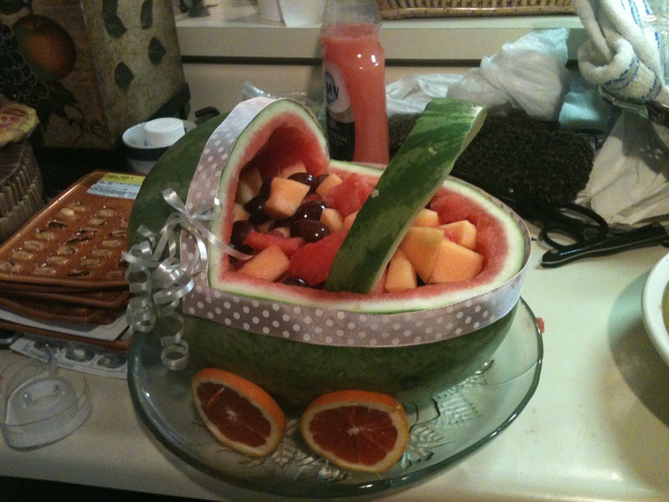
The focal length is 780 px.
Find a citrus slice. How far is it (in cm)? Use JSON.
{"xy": [356, 429], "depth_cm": 54.9}
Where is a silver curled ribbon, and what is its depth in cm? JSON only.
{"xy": [169, 274], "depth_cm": 53.5}
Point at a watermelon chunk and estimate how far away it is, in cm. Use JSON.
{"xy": [316, 258], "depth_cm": 56.4}
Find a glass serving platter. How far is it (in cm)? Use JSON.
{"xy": [321, 477], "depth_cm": 54.4}
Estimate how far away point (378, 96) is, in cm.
87.8
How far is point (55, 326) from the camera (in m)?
0.669
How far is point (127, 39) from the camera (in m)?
0.904
